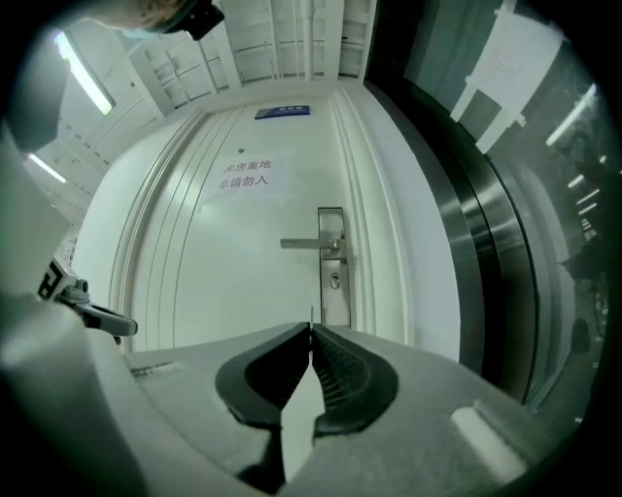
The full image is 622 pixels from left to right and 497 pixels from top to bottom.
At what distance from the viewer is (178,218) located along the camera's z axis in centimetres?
42.2

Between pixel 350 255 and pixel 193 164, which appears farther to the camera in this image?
pixel 193 164

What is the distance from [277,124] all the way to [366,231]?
25.75 inches

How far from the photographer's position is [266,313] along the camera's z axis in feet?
1.09

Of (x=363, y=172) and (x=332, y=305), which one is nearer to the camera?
(x=332, y=305)

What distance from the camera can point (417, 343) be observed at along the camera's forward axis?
26.0 centimetres

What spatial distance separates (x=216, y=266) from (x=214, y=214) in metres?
0.18

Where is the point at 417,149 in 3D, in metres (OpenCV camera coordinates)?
(0.418, -0.383, 0.439)

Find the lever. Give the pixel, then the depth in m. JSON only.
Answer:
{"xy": [309, 242], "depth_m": 0.315}

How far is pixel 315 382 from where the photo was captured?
27.3cm

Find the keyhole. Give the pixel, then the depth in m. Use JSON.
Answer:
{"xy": [335, 281], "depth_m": 0.345}

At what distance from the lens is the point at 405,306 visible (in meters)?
0.28

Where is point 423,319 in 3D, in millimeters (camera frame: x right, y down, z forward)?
(270, 175, 281)

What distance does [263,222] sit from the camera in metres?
0.41

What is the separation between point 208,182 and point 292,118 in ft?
1.64

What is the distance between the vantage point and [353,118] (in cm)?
50.5

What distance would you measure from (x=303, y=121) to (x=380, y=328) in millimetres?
847

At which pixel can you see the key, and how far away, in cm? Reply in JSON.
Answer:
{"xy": [312, 315], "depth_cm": 32.3}

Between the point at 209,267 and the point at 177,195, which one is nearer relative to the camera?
the point at 209,267

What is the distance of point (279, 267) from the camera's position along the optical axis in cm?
36.6
